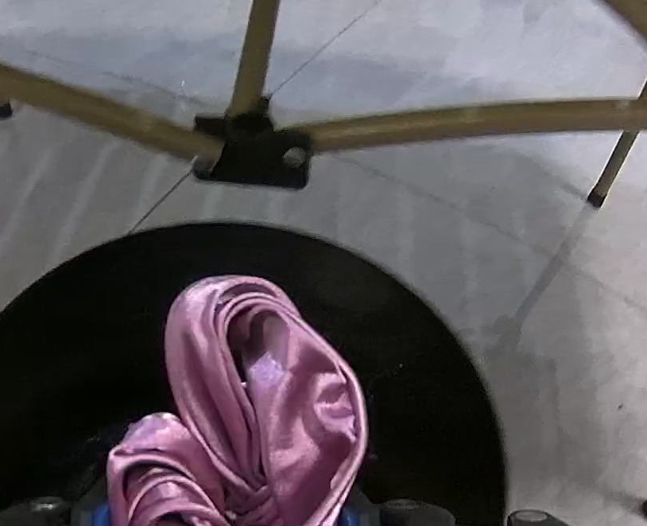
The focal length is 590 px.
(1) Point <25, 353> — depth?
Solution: 9.3 inches
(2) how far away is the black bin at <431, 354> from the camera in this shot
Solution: 10.1 inches
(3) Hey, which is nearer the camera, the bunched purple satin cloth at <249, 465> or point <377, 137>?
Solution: the bunched purple satin cloth at <249, 465>
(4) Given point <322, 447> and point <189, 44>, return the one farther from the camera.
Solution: point <189, 44>
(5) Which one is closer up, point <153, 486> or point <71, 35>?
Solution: point <153, 486>
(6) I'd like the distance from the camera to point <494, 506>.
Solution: 8.0 inches
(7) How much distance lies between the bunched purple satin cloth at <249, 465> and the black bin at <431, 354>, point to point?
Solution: 5.9 inches
